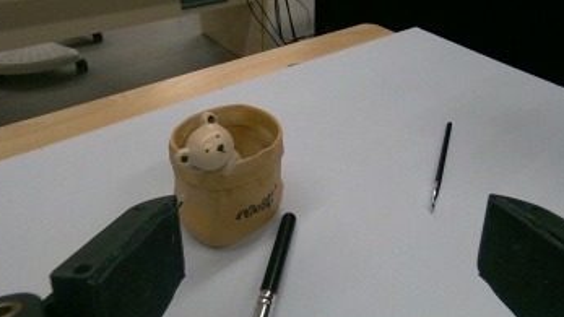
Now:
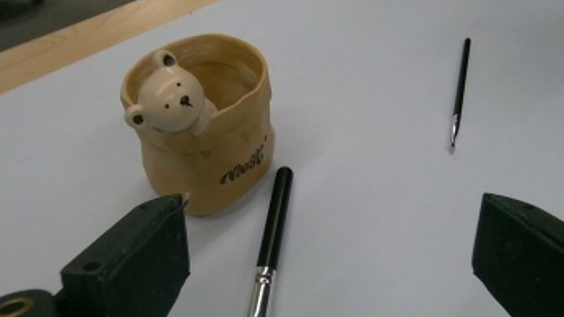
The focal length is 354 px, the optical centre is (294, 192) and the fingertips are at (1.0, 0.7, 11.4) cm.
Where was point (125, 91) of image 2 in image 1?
[173, 141]
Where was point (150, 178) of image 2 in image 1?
[179, 211]
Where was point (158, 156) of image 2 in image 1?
[190, 192]
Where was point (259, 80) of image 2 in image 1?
[274, 140]
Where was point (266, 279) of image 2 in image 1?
[267, 301]
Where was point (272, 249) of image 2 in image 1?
[275, 276]
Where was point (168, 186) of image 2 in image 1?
[193, 218]
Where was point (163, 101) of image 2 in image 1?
[204, 147]
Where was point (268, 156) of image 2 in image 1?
[277, 203]
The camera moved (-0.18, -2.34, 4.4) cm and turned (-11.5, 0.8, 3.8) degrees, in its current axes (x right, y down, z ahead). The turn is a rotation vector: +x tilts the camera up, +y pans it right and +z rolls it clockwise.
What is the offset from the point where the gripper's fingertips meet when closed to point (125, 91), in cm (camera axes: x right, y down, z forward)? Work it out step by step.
In image 1: (173, 141)
Lens distortion: small
Corrected for the turn = (173, 141) rotated by (11.5, -0.8, -3.8) degrees = (156, 74)
Shift in x = 156 − 125 = 31 px
Pixels from centre = 156 − 294 = -138 px
Depth = (focal length × move right − pixels from centre × move ahead) ÷ shift = (354 × (-0.18) − (-138) × 4.4) ÷ 31 = (-63.72 − (-607.2)) ÷ 31 = 543.48 ÷ 31 = 17.5 cm
Right of the camera = (x − centre x) × depth ÷ focal length = (125 − 294) × 17.5 ÷ 354 = -8.4 cm
Down from the camera = (y − centre y) × depth ÷ focal length = (91 − 192) × 17.5 ÷ 354 = -5.0 cm
Offset = (right, down, depth) − fingertips = (-8.4, -5.0, 17.5) − (1.0, 0.7, 11.4) = (-9.4, -5.7, 6.1) cm
Between the fingers? no
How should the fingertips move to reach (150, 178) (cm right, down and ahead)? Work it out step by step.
In image 1: (179, 211)
Lens distortion: small
Corrected for the turn = (179, 211) rotated by (11.5, -0.8, -3.8) degrees = (172, 147)
Shift in y = 147 − 178 = -31 px
Pixels from centre = 147 − 192 = -45 px
Depth = (focal length × move down − pixels from centre × move ahead) ÷ shift = (354 × (-2.34) − (-45) × 4.4) ÷ (-31) = (-828.36 − (-198)) ÷ (-31) = -630.36 ÷ (-31) = 20.3 cm
Right of the camera = (x − centre x) × depth ÷ focal length = (150 − 294) × 20.3 ÷ 354 = -8.3 cm
Down from the camera = (y − centre y) × depth ÷ focal length = (178 − 192) × 20.3 ÷ 354 = -0.8 cm
Offset = (right, down, depth) − fingertips = (-8.3, -0.8, 20.3) − (1.0, 0.7, 11.4) = (-9.3, -1.5, 8.9) cm
Between the fingers? no
